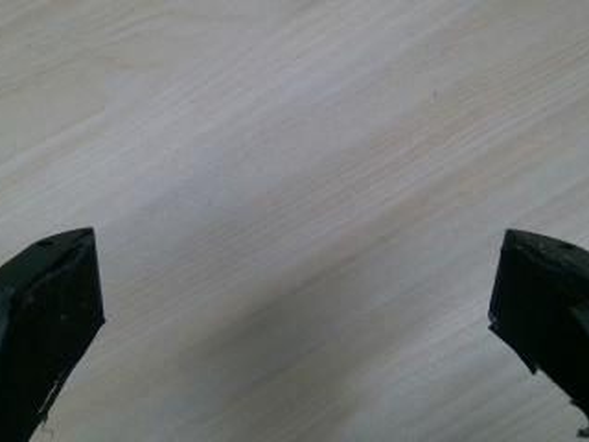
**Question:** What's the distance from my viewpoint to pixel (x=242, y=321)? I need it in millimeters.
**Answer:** 148 millimeters.

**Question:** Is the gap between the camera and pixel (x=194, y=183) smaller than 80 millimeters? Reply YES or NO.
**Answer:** NO.

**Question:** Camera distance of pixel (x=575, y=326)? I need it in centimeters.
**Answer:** 7.4 centimeters.

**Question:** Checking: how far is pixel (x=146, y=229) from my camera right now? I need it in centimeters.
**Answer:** 15.2 centimeters.

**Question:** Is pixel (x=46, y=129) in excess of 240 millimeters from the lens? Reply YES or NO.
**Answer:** NO.

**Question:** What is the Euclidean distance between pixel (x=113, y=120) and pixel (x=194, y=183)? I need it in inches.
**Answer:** 1.8 inches.

